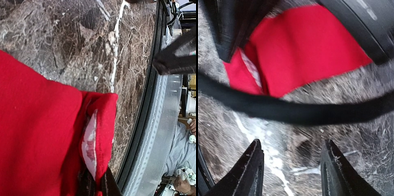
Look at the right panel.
whats the distance gripper tips -> the socks seen at (303, 49)
8.5 centimeters
